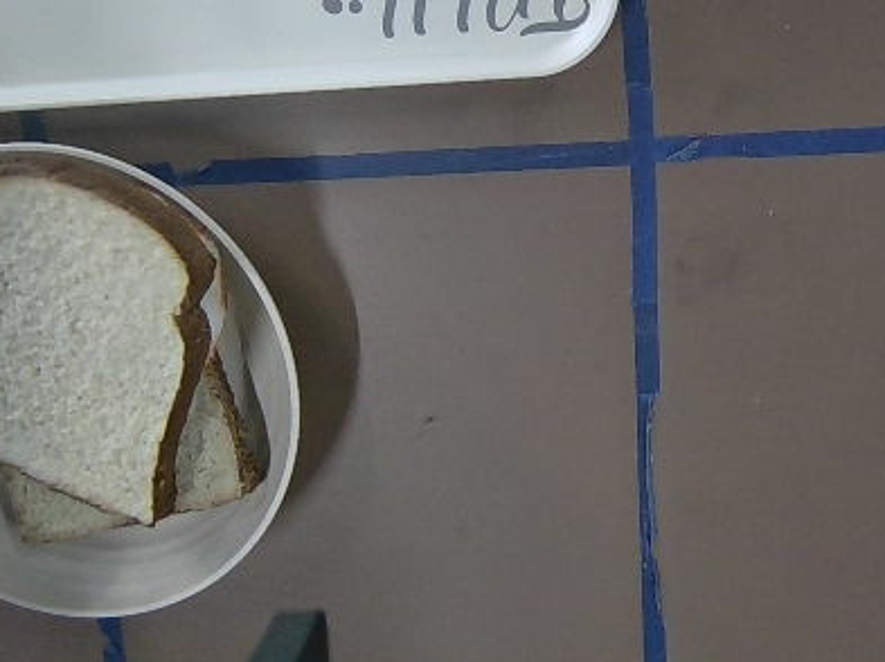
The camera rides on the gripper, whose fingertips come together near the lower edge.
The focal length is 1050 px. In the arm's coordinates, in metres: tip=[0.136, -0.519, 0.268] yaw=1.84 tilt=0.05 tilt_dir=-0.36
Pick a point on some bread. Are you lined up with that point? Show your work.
Bread: at (70, 341)
Going straight down, the gripper lands at: (619, 299)
Offset right in the picture ~ -0.210 m
Offset up in the picture ~ -0.006 m
Picture right, in the arm's axes = (cos(yaw), sin(yaw)) = (cos(1.84), sin(1.84)) = (-0.266, 0.964)
Picture up, in the arm's axes = (-sin(yaw), cos(yaw)) = (-0.964, -0.266)
Move = offset right * picture right + offset up * picture up = -0.210 * (-0.266, 0.964) + (-0.006) * (-0.964, -0.266) = (0.062, -0.201) m
Goal = tip + move = (0.136, -0.519) + (0.062, -0.201) = (0.198, -0.720) m
Distance to move = sqrt(0.062**2 + (-0.201)**2) = 0.210 m
Lined up (within 0.02 m)? 0.210 >= 0.02, so no
